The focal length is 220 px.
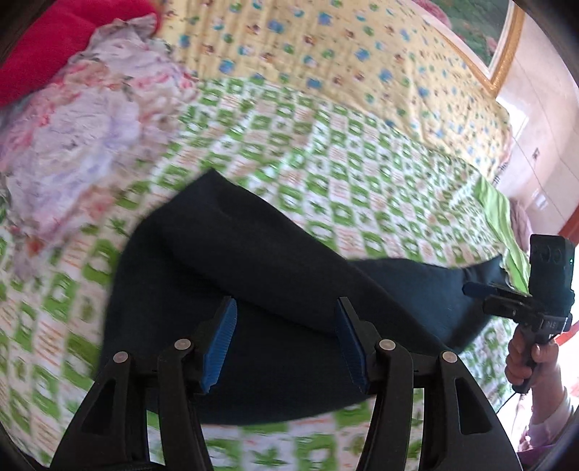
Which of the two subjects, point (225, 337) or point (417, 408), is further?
point (417, 408)

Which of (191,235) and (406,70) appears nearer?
(191,235)

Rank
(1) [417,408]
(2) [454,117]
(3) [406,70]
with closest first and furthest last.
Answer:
(1) [417,408] < (3) [406,70] < (2) [454,117]

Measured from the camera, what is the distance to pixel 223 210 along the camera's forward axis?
7.57 inches

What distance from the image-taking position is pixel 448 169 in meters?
0.520

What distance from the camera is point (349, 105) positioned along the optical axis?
450 millimetres

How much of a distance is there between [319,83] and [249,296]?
490mm

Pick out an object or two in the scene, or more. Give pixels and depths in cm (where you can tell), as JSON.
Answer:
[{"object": "plain green strip", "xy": [503, 225]}, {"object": "floral cloth", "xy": [90, 137]}, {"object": "green-checked bed sheet", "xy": [344, 174], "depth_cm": 36.7}, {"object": "yellow patterned quilt", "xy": [325, 54], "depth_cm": 35.3}]

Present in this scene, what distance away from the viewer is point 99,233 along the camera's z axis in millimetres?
170

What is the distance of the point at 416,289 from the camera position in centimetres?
24.3

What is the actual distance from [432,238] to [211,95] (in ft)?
1.661

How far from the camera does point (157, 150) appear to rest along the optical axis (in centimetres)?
26.3

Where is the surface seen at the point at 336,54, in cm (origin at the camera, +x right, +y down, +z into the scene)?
(11.5, -41.6, 35.0)

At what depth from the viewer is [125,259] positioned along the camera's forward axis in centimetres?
16.5

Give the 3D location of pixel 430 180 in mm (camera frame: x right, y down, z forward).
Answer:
(380, -165, 476)

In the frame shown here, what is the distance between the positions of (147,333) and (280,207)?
20.5 centimetres

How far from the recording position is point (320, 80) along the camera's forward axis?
409mm

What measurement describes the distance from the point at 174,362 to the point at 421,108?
2.291 ft
